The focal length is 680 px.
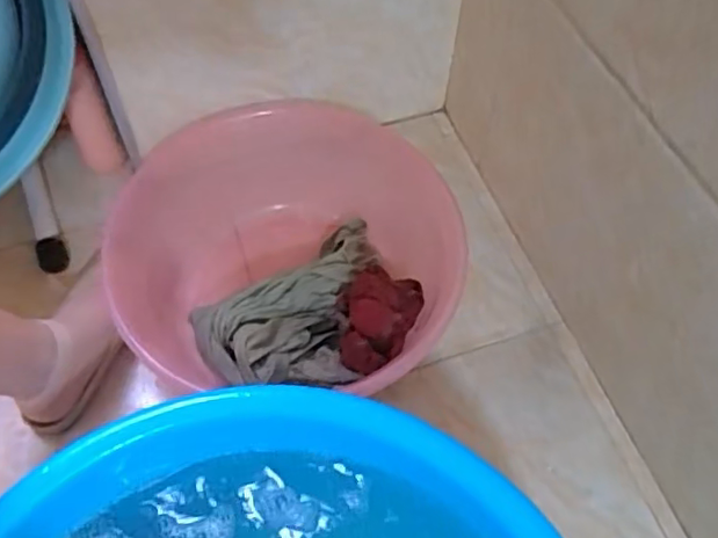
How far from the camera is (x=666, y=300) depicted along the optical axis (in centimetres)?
56.6

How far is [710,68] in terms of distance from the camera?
1.488 ft

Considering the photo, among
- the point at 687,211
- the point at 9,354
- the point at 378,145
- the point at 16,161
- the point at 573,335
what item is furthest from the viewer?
the point at 378,145

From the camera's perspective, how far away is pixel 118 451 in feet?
1.673

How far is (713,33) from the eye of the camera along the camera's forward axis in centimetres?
44.4

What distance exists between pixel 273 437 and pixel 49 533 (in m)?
0.179

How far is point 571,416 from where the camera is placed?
0.679 metres

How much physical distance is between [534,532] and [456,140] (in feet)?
1.795

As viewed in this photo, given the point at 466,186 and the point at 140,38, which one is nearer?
the point at 140,38

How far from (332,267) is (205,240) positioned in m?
0.165

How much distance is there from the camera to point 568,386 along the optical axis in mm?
703

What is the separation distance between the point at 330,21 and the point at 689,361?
484mm

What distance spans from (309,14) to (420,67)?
0.182 m

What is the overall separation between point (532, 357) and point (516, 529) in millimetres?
265

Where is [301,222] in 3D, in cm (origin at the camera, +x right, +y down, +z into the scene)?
(-6.9, -5.6, 80.4)

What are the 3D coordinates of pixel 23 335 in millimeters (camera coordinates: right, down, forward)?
(-293, 58, 588)

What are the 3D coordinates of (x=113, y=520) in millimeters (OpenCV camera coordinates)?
(-191, 195, 522)

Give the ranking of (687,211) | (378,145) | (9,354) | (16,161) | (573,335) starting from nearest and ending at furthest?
(687,211)
(9,354)
(16,161)
(573,335)
(378,145)

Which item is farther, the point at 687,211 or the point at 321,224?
the point at 321,224

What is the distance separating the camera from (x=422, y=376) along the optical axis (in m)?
0.713

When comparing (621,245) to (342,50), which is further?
(342,50)

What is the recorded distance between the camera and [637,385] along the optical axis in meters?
0.641

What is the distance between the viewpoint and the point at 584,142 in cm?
62.0
